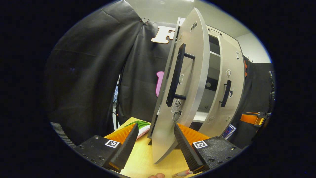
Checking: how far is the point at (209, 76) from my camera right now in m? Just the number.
0.595
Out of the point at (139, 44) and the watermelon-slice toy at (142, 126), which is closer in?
watermelon-slice toy at (142, 126)
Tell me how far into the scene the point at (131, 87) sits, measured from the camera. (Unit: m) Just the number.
0.758
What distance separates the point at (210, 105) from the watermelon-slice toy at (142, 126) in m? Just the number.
0.636
